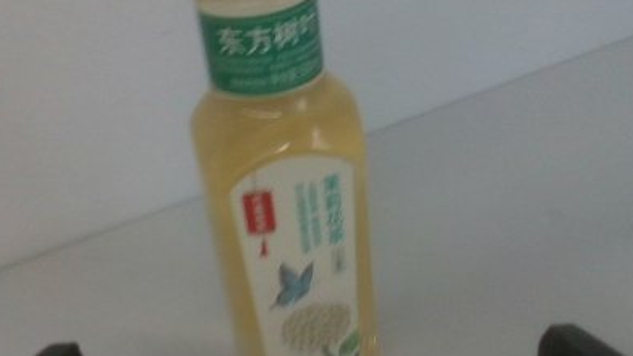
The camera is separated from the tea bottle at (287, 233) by 265 millimeters.
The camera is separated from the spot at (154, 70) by 409 millimeters.
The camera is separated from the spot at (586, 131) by 492 millimeters.
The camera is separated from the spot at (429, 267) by 393 millimeters.
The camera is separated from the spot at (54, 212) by 423 millimeters.
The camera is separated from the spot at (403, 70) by 485 millimeters.
